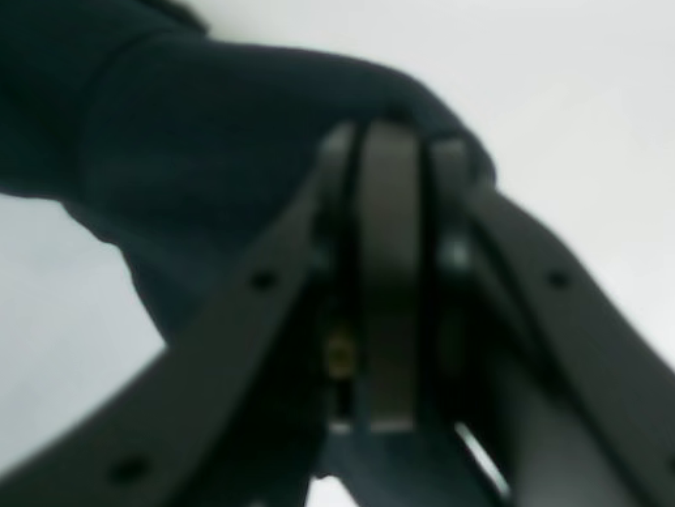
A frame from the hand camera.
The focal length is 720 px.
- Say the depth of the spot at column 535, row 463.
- 7.7 cm
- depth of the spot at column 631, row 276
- 36.0 cm
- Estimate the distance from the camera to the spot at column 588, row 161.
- 38.2 cm
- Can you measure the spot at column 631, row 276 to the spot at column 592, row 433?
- 32.6 cm
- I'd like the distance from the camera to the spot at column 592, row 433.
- 6.2 cm
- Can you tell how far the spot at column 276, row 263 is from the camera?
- 9.1 cm
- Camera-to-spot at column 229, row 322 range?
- 8.0 cm
